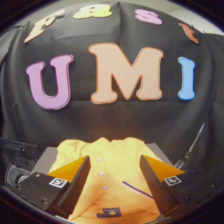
Operator: Pick the nearer of the folded yellow polo shirt near column 114, row 161 and the thin pale rod near column 194, row 143.
Robot: The folded yellow polo shirt is closest.
Operator: Pick the nearer of point column 81, row 154 and point column 154, row 171.
Robot: Point column 154, row 171 is closest.
Operator: Pick the nearer of point column 167, row 149 and point column 127, row 191.
Robot: Point column 127, row 191 is closest.
Operator: Pick the nearer of point column 47, row 171 and point column 64, row 114.
Robot: Point column 47, row 171 is closest.
Operator: I want to know how far point column 120, row 173 is from the camera. Roughly is fine.
Robot: 176 millimeters.
